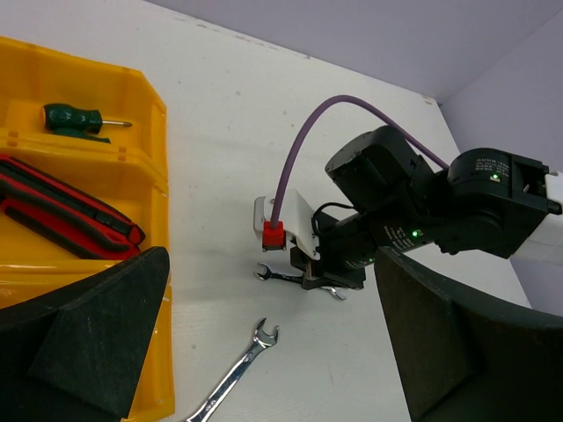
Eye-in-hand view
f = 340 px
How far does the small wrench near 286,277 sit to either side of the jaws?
9 millimetres right
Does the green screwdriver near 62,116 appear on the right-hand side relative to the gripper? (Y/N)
N
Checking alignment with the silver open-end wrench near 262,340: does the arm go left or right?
Left
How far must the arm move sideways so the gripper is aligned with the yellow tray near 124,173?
156 millimetres left
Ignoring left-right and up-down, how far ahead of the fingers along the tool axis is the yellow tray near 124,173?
171 millimetres
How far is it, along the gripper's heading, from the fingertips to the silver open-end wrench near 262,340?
61 millimetres
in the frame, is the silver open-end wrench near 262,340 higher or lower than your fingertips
Lower
